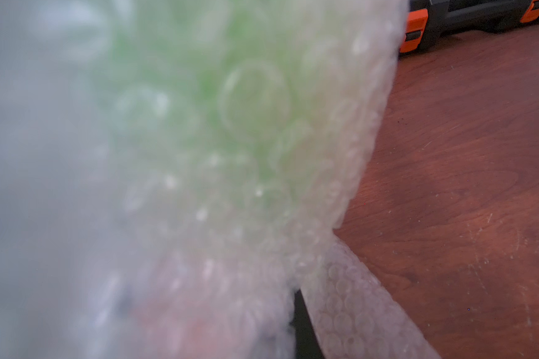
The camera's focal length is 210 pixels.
* **the black tool case @ (443, 11) offset left or right of the jaws:** Right 229 mm
* **the black tool case @ (443, 11) approach depth from the jaw tips:** 312 mm
* **vertical aim offset for the black tool case @ (443, 11), gripper frame:** Up 149 mm
